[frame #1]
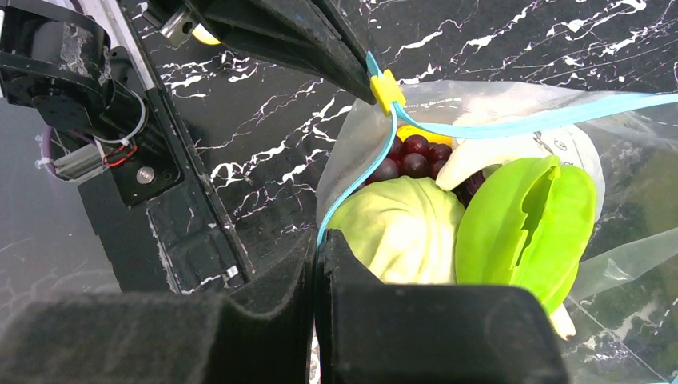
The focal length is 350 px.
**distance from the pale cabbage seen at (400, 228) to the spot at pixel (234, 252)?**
23 cm or so.

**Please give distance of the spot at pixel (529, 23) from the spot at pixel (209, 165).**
Best guess: 40 cm.

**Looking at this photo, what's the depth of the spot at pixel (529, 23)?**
The spot at pixel (529, 23) sits about 40 cm away.

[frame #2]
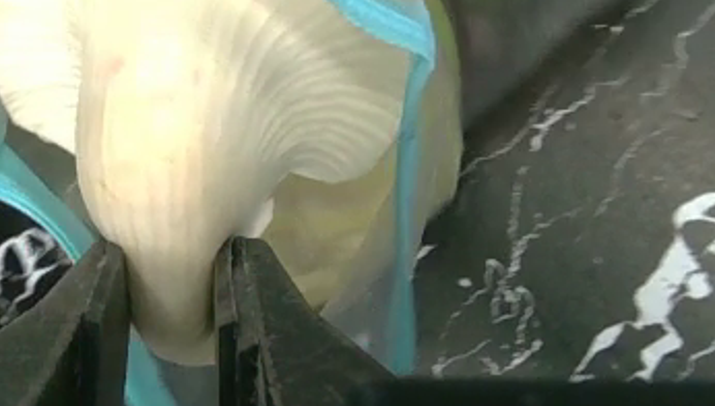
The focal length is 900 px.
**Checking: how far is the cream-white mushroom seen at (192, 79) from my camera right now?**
Roughly 13 cm.

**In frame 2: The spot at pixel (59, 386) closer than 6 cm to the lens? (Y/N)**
N

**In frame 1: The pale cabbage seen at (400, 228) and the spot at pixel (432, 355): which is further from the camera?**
The farther one is the pale cabbage seen at (400, 228).

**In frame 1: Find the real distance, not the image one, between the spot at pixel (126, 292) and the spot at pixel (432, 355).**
It's about 40 cm.

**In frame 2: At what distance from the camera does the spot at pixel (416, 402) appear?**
Somewhere near 3 cm.

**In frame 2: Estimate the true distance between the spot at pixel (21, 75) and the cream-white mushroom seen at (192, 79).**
Around 4 cm, point to point.

